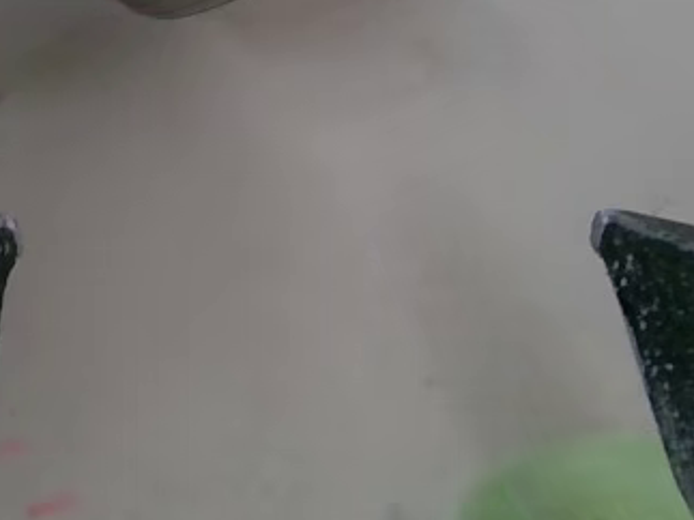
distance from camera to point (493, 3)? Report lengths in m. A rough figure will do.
Around 0.28 m

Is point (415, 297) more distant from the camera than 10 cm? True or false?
True

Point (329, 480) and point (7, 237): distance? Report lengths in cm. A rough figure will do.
Around 11 cm

